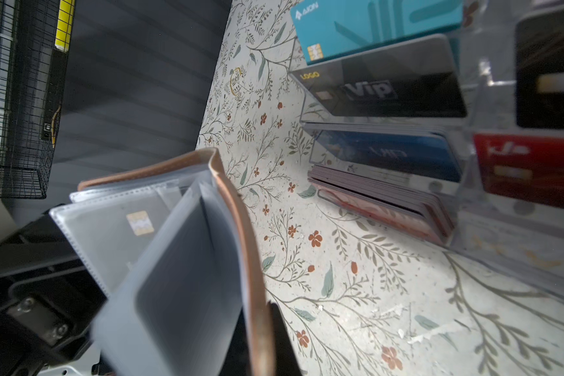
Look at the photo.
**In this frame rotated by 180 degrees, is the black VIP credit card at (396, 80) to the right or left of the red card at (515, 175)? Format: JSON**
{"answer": "right"}

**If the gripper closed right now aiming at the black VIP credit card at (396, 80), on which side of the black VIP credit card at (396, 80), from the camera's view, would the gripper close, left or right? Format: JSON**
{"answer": "left"}

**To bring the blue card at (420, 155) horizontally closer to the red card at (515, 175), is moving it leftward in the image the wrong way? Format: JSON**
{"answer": "yes"}

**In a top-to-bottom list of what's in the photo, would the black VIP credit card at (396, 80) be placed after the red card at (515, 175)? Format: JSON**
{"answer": "no"}

